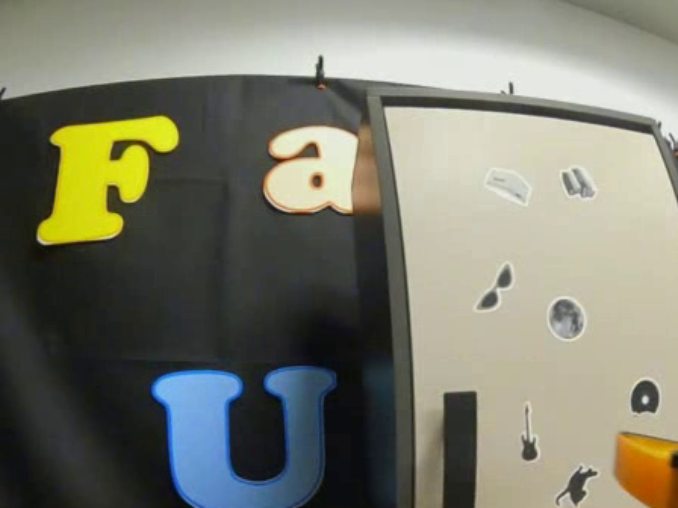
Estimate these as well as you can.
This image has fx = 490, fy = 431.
| the point at (x=460, y=384) observed depth | 0.43 m |
| farther item, the point at (x=236, y=111) vs the point at (x=90, y=281) | the point at (x=236, y=111) |
| the point at (x=345, y=165) observed depth | 1.01 m |
